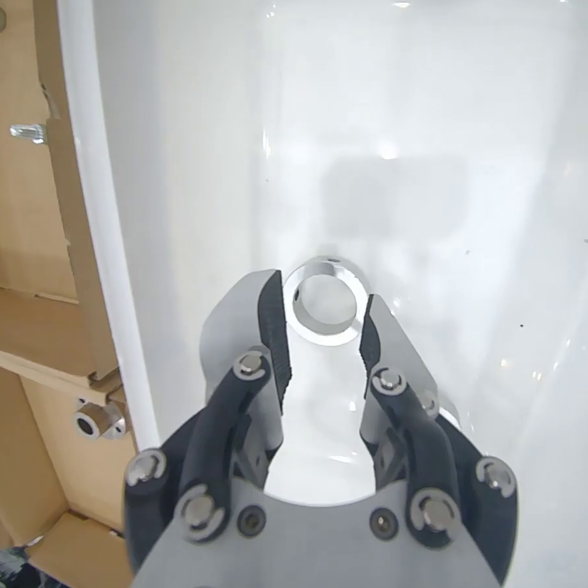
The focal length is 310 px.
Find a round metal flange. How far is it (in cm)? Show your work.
Pixel: (305, 325)
Endpoints: (314, 342), (334, 256)
Size in the image = sqrt((334 - 314)^2 + (342 - 256)^2) = 88 px
Actual size ≈ 5.1 cm
Distance = focal length * actual size / size in the image = 310 * 5.1 / 88 = 18.0 cm
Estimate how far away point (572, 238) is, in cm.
14.2
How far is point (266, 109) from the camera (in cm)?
15.8
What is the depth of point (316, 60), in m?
0.14
